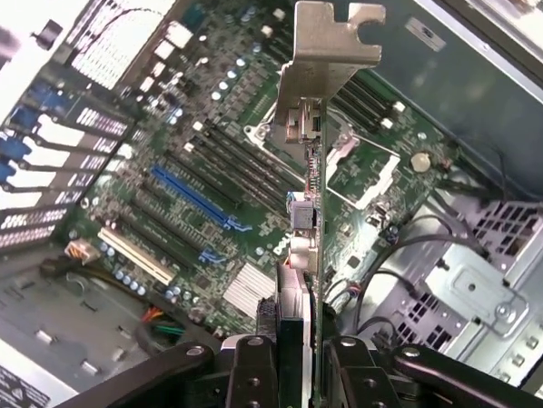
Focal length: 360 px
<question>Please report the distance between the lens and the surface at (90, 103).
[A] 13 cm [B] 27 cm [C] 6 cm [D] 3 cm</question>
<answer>[B]</answer>
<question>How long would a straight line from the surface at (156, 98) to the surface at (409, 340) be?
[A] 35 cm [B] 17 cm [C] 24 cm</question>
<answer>[A]</answer>
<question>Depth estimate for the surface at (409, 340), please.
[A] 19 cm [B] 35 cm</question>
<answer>[B]</answer>
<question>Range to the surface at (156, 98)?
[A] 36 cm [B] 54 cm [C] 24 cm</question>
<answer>[A]</answer>
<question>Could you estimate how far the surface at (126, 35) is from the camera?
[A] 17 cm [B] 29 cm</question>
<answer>[B]</answer>
